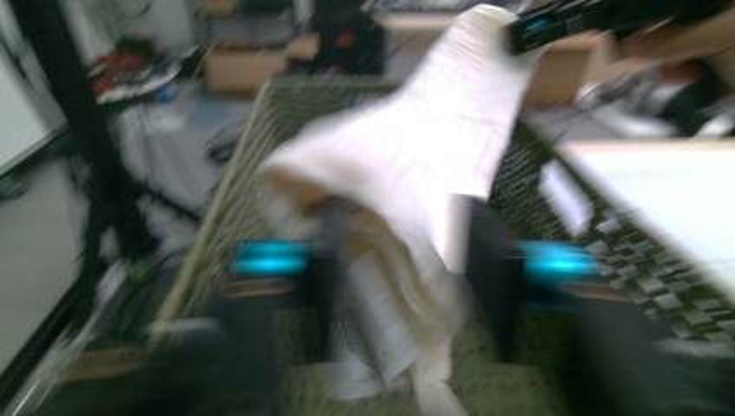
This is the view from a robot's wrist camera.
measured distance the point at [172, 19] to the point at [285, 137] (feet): 10
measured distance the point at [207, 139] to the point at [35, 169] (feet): 3
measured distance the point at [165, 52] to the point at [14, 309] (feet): 7
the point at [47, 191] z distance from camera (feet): 6
